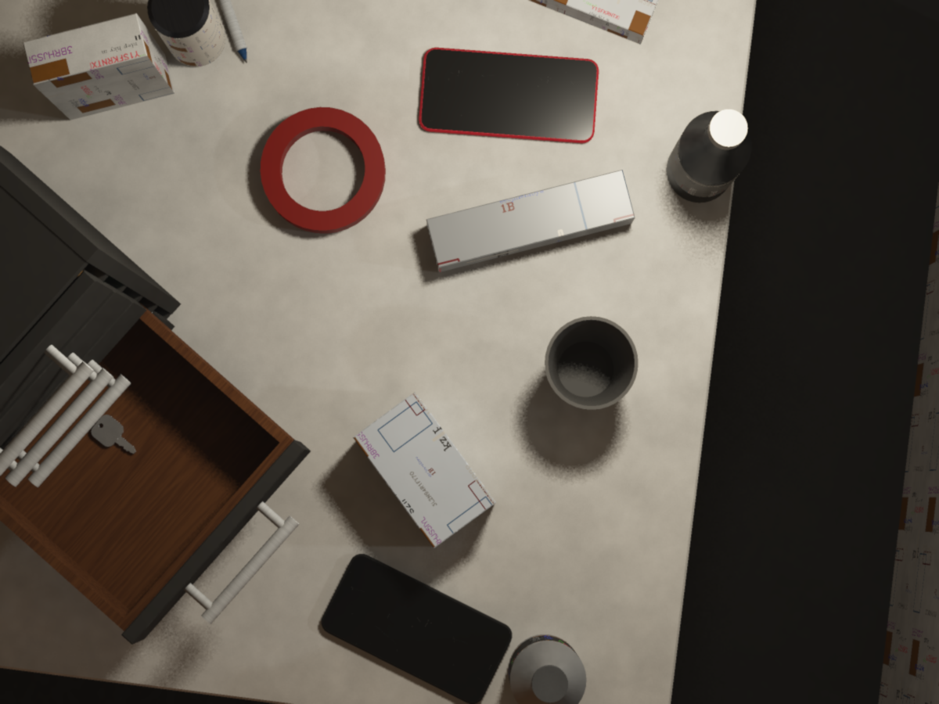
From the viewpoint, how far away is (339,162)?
2.03 m

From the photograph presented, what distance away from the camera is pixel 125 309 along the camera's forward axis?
176.3 cm

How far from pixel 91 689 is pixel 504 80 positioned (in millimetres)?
1136

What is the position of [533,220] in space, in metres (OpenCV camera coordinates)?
(0.056, -0.116, 1.988)

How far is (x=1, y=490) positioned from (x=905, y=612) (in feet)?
4.04

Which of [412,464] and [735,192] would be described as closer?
[412,464]

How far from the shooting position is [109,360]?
191.9cm

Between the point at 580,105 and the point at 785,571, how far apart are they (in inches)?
38.31

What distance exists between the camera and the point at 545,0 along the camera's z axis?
2.02 meters

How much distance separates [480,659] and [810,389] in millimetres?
956

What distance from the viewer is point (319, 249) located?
2.03 metres

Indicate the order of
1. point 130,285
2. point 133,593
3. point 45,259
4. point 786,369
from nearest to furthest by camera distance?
point 45,259 < point 130,285 < point 133,593 < point 786,369

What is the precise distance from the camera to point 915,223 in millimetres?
2841

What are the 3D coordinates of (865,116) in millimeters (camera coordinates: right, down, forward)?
(501, -297, 2849)

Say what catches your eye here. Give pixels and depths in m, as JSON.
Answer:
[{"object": "phone", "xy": [509, 95], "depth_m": 2.029}]

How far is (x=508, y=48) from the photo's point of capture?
6.695ft

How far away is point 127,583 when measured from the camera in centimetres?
190.7

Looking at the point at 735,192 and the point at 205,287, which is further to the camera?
the point at 735,192
